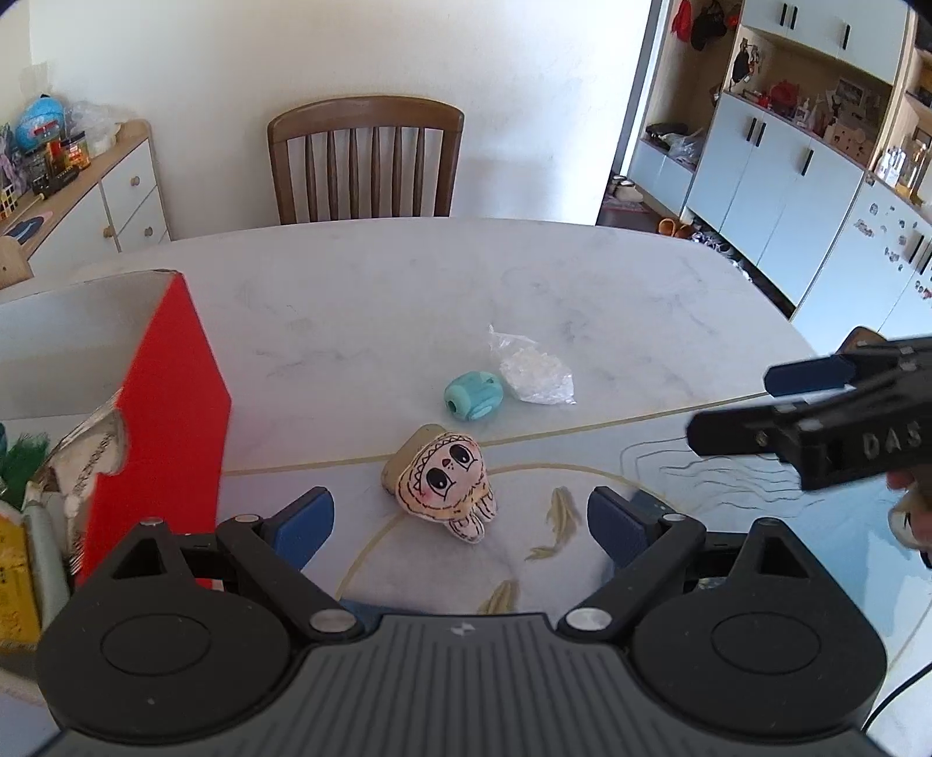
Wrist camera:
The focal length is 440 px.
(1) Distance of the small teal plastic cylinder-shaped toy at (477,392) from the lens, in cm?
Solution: Its depth is about 27.5 centimetres.
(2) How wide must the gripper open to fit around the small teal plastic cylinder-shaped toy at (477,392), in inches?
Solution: About 1.5 inches across.
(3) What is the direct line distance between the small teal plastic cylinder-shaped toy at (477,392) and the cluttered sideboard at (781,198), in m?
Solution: Somewhere around 2.217 metres.
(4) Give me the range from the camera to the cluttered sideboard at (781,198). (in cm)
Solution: It's about 155.4 centimetres away.
